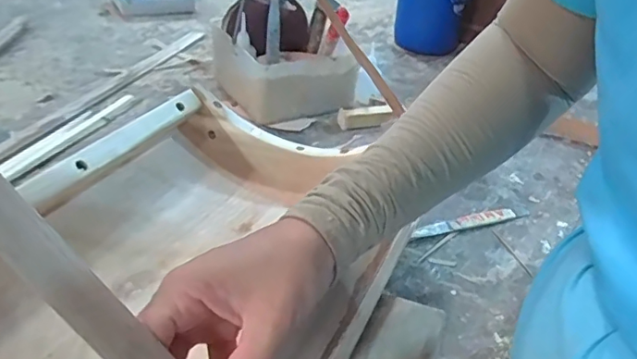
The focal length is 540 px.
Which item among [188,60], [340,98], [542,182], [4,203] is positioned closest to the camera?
[4,203]

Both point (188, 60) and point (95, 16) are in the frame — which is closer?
point (188, 60)

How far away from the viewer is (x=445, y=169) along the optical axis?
33.3 cm

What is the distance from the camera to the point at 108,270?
1.497ft

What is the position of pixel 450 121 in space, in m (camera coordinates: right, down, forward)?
(0.084, -0.036, 0.333)

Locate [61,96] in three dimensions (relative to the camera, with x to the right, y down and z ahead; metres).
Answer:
(-0.331, -0.105, 0.758)

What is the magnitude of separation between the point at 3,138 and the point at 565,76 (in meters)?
0.608

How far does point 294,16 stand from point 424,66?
267 mm

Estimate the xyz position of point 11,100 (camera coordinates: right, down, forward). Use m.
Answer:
(-0.376, -0.095, 0.726)

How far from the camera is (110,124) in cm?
70.4

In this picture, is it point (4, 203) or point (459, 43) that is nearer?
point (4, 203)

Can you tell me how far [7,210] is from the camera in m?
0.242

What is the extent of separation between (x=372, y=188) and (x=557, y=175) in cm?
44.5

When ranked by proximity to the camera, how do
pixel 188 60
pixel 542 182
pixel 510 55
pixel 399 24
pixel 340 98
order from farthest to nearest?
pixel 399 24
pixel 188 60
pixel 340 98
pixel 542 182
pixel 510 55

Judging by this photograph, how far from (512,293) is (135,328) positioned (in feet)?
1.161

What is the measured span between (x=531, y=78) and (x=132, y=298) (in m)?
0.346

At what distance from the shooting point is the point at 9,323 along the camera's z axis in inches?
15.84

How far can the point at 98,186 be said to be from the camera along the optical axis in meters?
0.507

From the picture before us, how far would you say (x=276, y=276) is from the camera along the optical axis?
0.271 metres

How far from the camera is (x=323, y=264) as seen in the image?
282 millimetres

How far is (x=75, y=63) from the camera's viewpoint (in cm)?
84.2

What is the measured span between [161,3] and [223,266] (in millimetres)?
903

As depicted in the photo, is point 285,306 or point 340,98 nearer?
point 285,306
